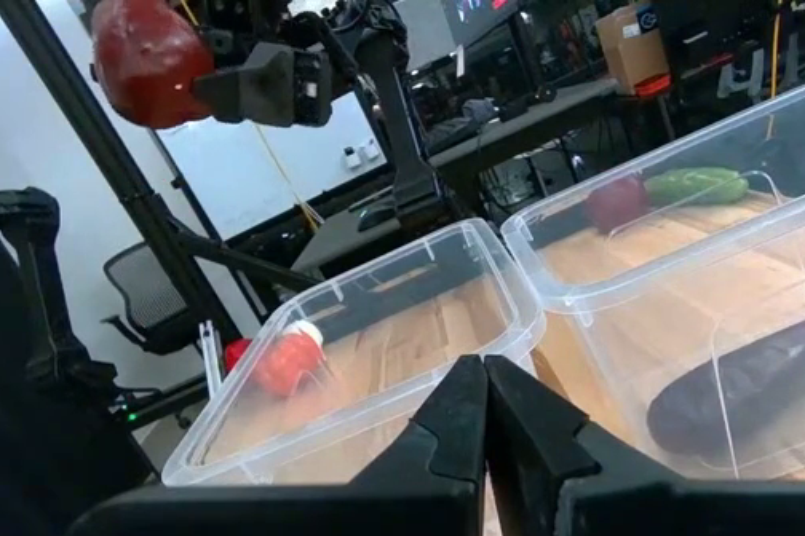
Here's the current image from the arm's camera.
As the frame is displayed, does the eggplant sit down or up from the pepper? Down
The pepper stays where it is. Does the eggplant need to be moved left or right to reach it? Left
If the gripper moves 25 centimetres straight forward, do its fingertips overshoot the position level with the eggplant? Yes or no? Yes
